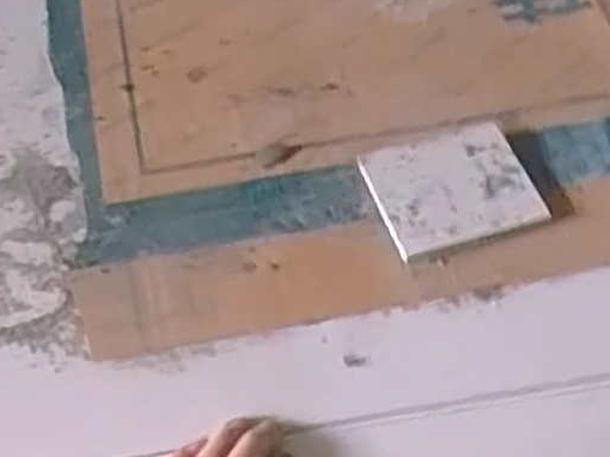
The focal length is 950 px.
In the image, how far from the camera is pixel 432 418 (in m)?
0.593

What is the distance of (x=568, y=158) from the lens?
721 mm

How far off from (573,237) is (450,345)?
0.129 m

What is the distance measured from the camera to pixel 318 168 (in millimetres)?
723

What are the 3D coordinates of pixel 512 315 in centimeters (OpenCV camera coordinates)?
(14.1, 5.9, 64.2)

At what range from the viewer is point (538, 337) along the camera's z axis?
0.628 m

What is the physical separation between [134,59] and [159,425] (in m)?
0.344

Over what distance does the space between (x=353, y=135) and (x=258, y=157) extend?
0.076m

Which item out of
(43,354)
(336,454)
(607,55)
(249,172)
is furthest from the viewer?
(607,55)

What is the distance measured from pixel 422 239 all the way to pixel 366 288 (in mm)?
58

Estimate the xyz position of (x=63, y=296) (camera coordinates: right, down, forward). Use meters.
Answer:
(-0.165, 0.046, 0.657)

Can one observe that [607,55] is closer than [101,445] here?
No

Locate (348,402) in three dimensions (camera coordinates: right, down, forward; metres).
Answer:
(0.028, 0.110, 0.598)

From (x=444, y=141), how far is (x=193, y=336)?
250 mm

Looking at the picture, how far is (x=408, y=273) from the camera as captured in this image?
662 millimetres

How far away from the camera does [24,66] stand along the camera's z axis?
31.34 inches

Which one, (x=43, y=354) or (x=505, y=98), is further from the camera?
(x=505, y=98)

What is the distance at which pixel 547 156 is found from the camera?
0.717 metres

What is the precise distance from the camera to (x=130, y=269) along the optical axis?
2.171 feet

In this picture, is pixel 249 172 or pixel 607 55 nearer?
pixel 249 172

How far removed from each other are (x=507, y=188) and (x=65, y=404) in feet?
1.128

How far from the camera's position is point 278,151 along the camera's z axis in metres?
0.737

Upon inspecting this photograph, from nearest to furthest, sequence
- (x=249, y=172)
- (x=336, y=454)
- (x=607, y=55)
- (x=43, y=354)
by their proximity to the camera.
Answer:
(x=336, y=454) → (x=43, y=354) → (x=249, y=172) → (x=607, y=55)
